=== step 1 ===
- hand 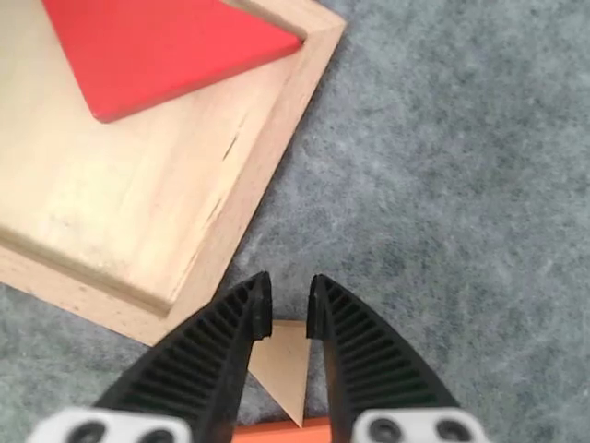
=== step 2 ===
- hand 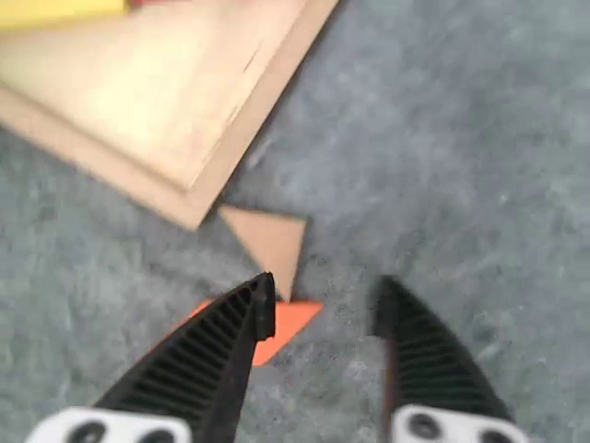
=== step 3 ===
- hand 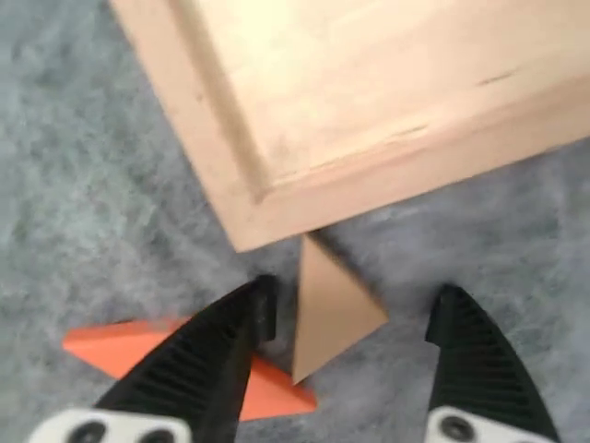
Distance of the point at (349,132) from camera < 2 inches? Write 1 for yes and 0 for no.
0
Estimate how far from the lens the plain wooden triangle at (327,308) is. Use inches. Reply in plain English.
The plain wooden triangle at (327,308) is at a depth of 4.4 inches.
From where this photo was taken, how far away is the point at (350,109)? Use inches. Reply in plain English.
Seen from the camera, the point at (350,109) lies at a depth of 3.7 inches.
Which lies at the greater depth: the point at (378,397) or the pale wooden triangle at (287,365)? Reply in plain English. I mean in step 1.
Between the point at (378,397) and the pale wooden triangle at (287,365), the more distant from the lens is the pale wooden triangle at (287,365).
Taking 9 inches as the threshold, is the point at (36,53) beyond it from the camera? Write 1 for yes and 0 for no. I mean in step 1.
0
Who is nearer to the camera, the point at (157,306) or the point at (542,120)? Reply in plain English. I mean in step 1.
Of the two, the point at (157,306) and the point at (542,120), the one nearest the camera is the point at (157,306).
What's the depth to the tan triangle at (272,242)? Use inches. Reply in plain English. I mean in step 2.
The distance between the camera and the tan triangle at (272,242) comes out to 6.7 inches.
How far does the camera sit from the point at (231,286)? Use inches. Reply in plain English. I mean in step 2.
The depth of the point at (231,286) is 6.8 inches.
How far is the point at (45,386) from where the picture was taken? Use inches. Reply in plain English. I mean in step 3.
The point at (45,386) lies at roughly 5.2 inches from the camera.
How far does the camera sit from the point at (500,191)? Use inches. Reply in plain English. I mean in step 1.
The camera is separated from the point at (500,191) by 6.2 inches.
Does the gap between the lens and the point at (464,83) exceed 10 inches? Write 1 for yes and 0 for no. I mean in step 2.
0
